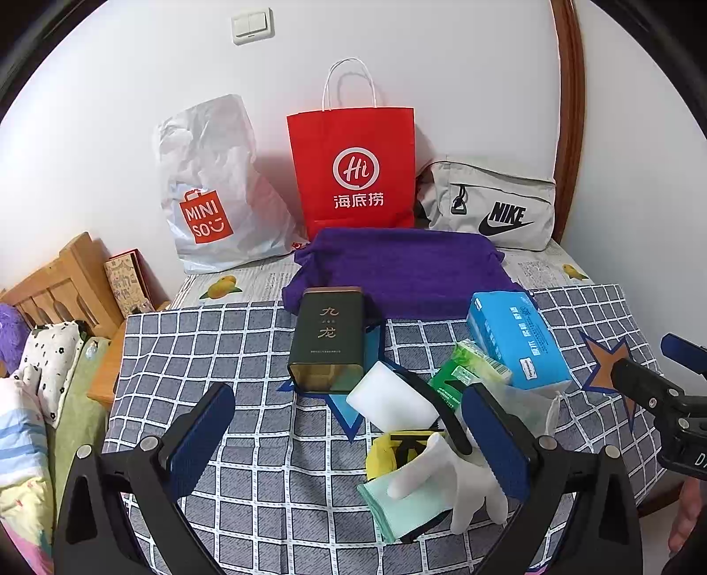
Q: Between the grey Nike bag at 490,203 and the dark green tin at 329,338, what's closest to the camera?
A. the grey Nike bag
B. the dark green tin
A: B. the dark green tin
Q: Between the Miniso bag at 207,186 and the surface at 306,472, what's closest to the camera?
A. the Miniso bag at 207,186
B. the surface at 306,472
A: B. the surface at 306,472
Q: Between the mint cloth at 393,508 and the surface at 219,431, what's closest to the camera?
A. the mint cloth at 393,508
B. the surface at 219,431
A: B. the surface at 219,431
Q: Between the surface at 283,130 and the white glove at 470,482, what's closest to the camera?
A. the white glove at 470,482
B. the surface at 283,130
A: A. the white glove at 470,482
